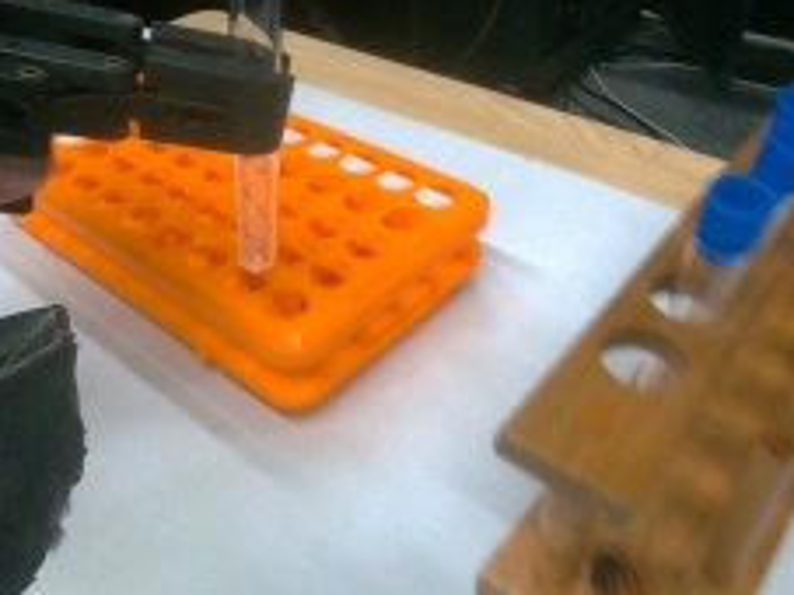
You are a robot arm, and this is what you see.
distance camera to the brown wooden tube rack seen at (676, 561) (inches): 9
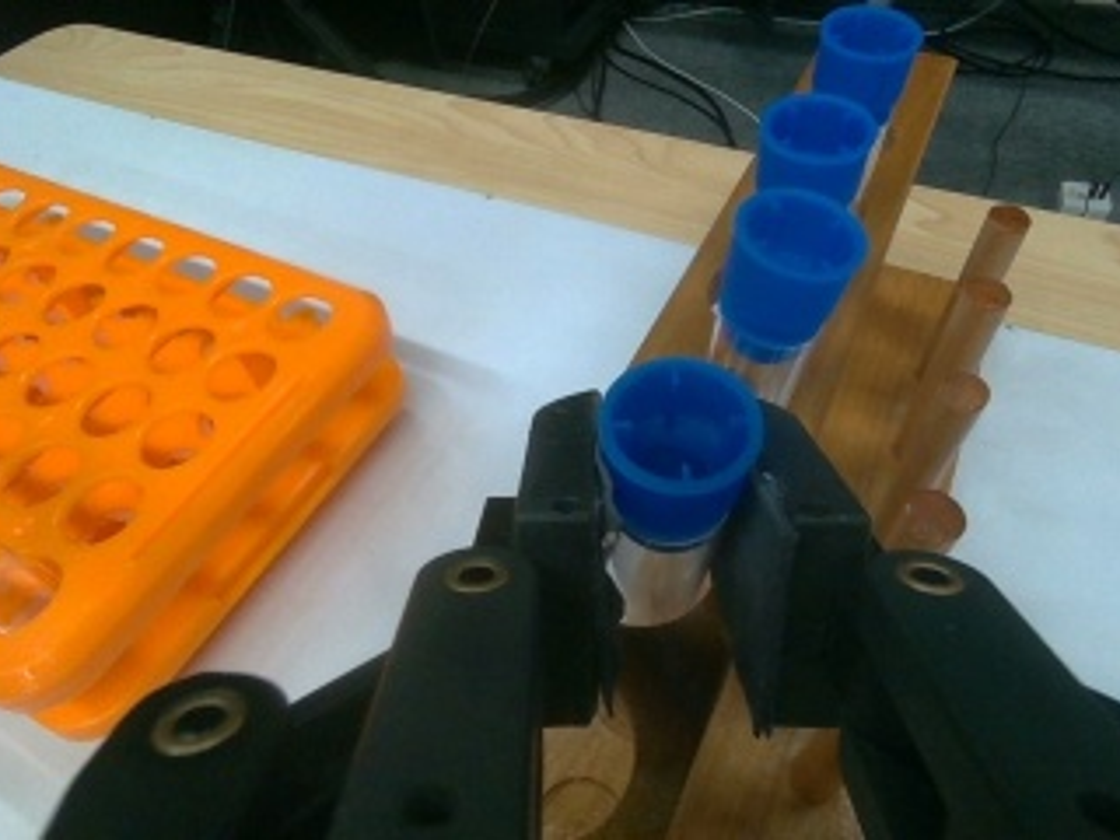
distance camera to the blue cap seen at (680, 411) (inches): 3
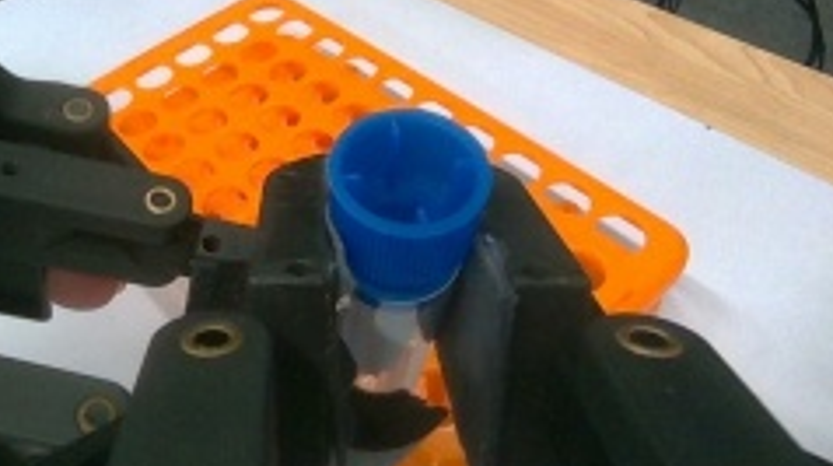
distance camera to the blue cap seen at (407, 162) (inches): 3
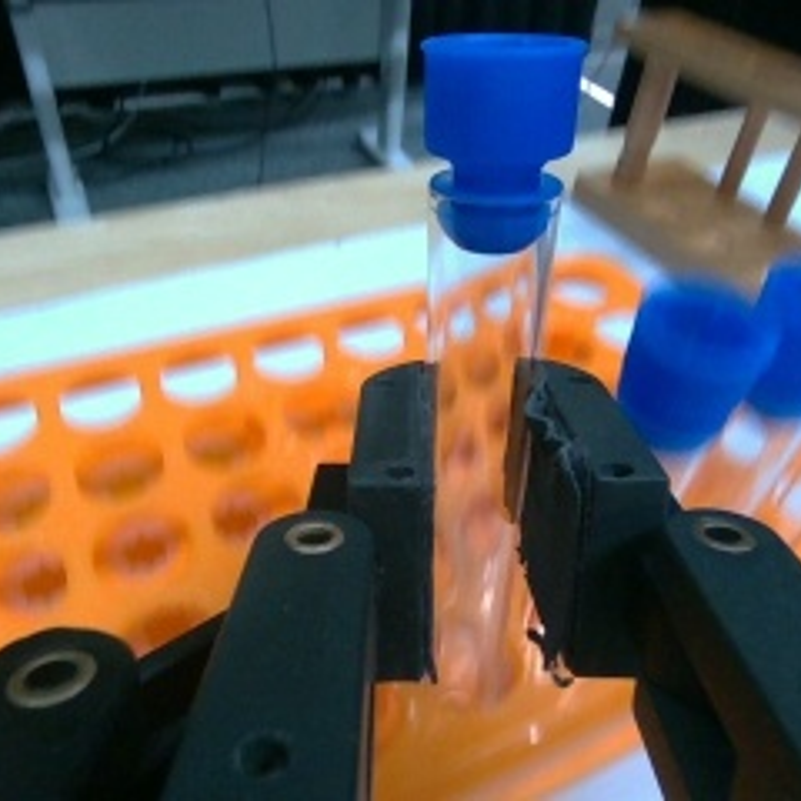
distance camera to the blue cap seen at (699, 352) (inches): 3
